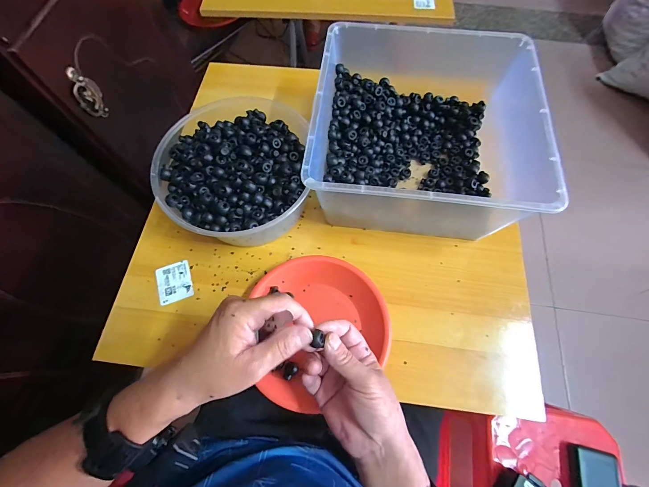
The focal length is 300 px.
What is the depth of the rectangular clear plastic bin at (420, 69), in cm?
45.5
